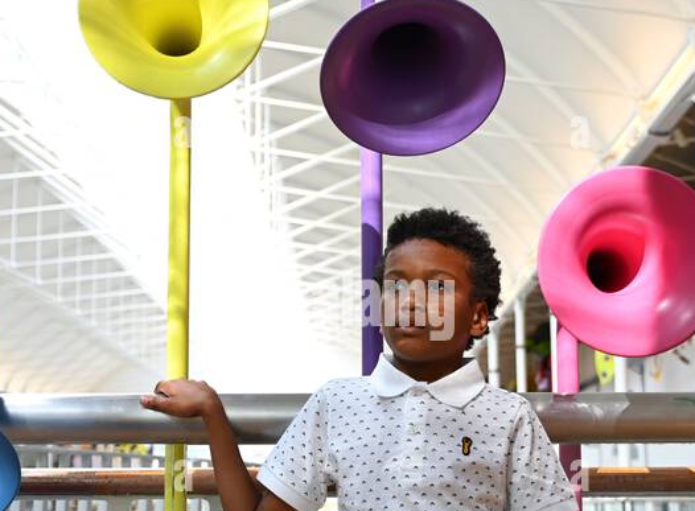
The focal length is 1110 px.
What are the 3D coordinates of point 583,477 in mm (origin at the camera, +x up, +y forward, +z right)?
(-344, 1680, 366)

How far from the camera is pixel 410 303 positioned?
148cm

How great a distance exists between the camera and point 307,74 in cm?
1654

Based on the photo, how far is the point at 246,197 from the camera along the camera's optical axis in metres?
16.4

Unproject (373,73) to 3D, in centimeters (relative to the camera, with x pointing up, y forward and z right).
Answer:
(26, 162, 4)

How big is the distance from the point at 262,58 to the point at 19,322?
40.9 feet

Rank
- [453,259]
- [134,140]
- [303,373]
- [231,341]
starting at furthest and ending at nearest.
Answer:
[303,373]
[231,341]
[134,140]
[453,259]

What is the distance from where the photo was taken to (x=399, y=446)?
145cm

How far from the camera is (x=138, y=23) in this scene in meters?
1.68

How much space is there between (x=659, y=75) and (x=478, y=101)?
349 inches

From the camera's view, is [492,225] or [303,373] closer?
[492,225]

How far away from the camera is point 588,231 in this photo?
5.28ft

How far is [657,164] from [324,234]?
39.6 ft

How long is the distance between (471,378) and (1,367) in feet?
93.1

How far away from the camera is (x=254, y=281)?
22.0 metres

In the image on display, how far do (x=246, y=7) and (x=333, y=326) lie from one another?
31.0 meters

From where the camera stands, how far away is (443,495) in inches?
56.0

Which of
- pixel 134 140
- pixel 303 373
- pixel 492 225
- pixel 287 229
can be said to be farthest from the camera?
pixel 303 373

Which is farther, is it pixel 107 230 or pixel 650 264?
pixel 107 230

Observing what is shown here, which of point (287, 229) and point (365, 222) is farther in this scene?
point (287, 229)

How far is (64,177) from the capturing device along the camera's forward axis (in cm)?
1586

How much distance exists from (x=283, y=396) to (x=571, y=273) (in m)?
0.45

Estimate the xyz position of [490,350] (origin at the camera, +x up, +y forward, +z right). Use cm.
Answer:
(-175, 2002, 262)
